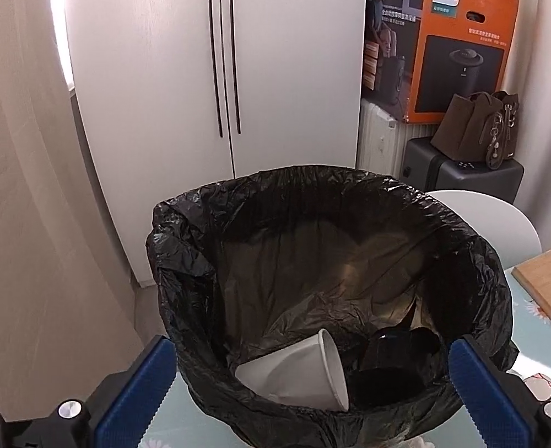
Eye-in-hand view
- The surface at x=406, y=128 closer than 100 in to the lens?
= Yes.
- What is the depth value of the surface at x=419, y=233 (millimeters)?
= 290
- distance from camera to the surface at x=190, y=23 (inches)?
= 35.2
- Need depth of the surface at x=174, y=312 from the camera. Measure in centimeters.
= 19.2
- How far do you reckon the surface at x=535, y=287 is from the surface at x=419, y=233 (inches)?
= 10.9
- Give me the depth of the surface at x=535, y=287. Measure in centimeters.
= 38.3
